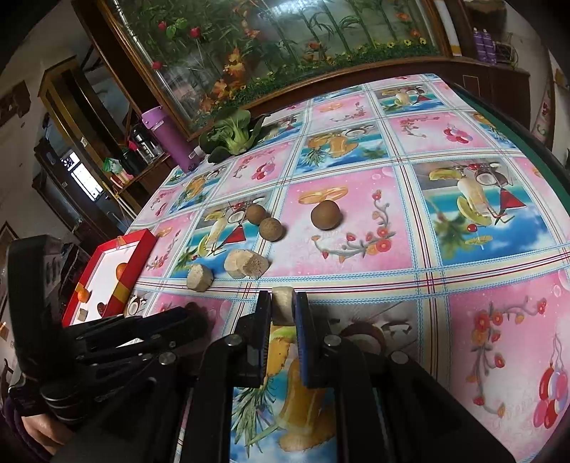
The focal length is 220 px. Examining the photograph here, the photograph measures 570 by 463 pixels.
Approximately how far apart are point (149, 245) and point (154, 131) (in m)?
0.338

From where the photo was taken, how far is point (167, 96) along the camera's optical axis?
1113mm

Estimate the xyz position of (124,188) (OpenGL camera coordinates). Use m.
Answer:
(-1.444, 0.480, -1.584)

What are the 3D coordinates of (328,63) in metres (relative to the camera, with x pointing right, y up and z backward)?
(0.248, 0.962, -0.881)

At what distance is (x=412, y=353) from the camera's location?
9.5 cm

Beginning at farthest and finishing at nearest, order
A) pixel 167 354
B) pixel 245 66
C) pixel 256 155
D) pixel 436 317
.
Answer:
pixel 245 66, pixel 256 155, pixel 436 317, pixel 167 354

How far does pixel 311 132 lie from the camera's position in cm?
34.8

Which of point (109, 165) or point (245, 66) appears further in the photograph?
point (109, 165)

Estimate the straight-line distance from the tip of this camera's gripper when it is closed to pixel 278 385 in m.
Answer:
0.056

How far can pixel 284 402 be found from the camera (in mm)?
106

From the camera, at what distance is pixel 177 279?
0.236 meters

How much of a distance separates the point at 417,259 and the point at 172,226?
35.5 cm

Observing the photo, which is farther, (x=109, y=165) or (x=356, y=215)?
(x=109, y=165)

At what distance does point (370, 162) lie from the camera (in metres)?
0.221

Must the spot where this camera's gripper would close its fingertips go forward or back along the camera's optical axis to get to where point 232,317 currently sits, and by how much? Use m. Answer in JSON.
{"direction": "forward", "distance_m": 0.038}

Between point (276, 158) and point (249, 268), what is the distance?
0.217 metres

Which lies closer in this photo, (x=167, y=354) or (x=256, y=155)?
(x=167, y=354)

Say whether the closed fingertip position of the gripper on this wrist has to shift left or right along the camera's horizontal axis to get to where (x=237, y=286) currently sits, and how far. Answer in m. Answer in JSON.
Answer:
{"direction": "left", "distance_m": 0.040}

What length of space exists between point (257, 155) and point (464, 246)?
35.1 centimetres

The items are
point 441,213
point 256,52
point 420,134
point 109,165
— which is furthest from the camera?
point 109,165

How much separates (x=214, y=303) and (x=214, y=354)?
0.413 ft

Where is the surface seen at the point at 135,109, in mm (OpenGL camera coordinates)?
(-1086, 967, -1131)

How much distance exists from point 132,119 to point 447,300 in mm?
2325

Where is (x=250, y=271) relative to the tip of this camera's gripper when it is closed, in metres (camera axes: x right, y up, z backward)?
(-0.027, 0.012, -0.048)

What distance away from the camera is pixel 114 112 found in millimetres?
3047

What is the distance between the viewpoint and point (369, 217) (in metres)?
0.174

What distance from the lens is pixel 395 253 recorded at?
141mm
